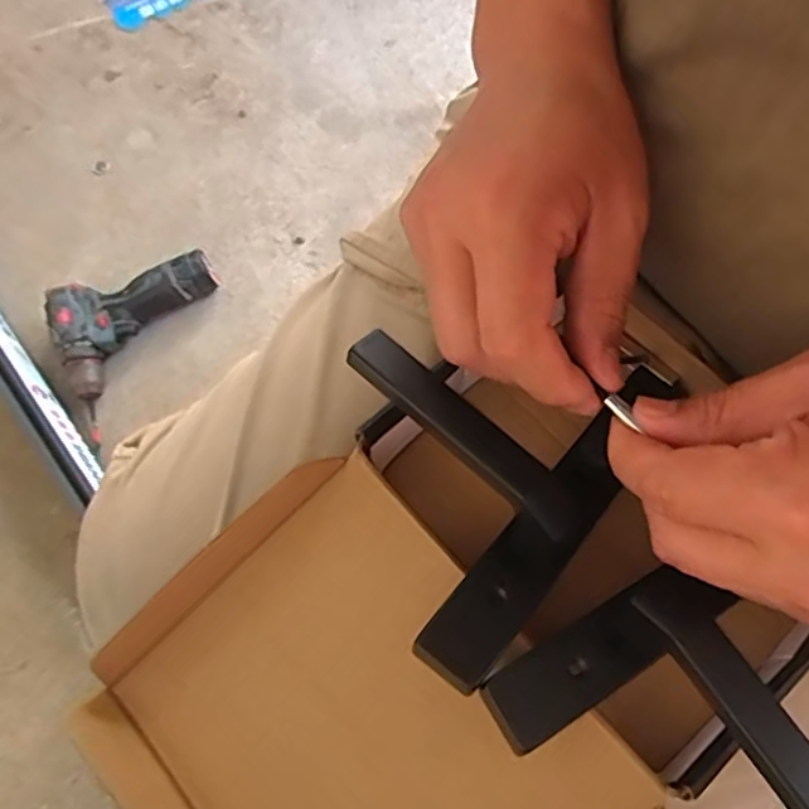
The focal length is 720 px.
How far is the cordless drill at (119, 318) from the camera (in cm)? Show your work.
Edge pixels: (53, 346), (218, 285)
True size ≈ 22.1 cm
Size in the image = sqrt((218 - 53)^2 + (346 - 285)^2) = 176 px
Distance from the camera = focal length * true size / size in the image = 720 * 22.1 / 176 = 90.4 cm
